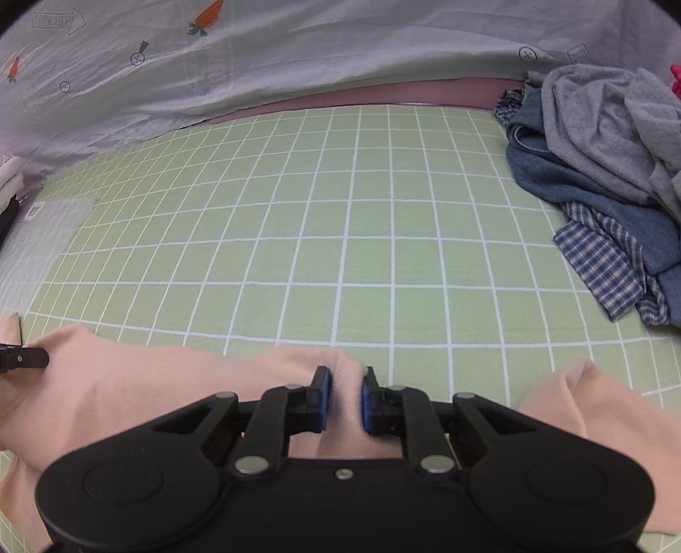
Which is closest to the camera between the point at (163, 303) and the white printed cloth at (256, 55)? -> The point at (163, 303).
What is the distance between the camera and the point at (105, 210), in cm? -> 33.8 cm.
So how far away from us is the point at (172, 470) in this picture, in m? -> 0.048 m.
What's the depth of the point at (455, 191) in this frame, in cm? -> 28.0 cm.
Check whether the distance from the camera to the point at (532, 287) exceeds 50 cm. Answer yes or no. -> No.
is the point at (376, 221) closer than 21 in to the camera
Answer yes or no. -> Yes.
